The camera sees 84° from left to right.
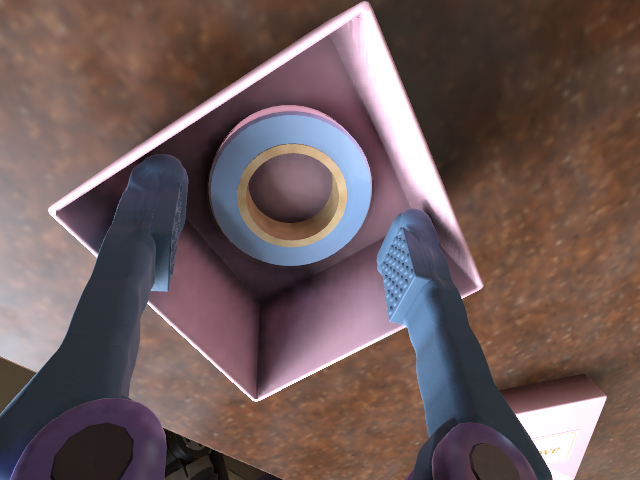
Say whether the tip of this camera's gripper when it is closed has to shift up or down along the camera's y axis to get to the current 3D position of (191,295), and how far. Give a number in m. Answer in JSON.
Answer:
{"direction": "down", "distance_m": 0.030}

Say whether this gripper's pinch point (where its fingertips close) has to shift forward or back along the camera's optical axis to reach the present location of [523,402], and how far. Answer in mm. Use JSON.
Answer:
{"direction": "forward", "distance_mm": 112}

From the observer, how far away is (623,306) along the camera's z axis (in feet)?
0.763

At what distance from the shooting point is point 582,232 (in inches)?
7.87

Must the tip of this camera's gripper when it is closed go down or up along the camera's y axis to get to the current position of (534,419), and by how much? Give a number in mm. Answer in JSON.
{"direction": "down", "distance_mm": 133}

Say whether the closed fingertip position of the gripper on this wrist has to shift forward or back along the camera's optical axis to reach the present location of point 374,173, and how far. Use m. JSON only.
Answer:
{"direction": "forward", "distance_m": 0.031}

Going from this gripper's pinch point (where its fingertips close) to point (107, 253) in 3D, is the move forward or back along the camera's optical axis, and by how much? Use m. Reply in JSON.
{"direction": "back", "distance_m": 0.053}

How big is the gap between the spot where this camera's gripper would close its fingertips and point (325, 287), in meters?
0.053

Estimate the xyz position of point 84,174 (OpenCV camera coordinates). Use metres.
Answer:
(-0.101, -0.028, 0.152)

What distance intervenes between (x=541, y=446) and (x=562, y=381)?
0.172ft

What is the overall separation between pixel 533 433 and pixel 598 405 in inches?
1.89

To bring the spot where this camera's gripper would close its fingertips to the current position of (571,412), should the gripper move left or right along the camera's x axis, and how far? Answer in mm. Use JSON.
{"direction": "right", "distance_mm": 187}

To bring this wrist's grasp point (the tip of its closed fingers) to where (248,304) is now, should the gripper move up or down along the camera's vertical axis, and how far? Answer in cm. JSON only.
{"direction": "down", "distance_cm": 4.1}

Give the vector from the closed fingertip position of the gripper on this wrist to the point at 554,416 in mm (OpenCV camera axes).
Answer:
(175, 132, 112)

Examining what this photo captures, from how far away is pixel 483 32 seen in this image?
0.145 meters

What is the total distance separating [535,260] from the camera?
0.673 feet

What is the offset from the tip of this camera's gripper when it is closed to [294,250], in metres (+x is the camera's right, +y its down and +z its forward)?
(-0.001, 0.013, 0.023)

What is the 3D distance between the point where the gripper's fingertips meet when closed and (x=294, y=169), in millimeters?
35

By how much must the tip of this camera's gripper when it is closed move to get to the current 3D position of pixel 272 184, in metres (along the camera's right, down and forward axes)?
(-0.011, -0.017, 0.027)

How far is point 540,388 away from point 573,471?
0.100 meters
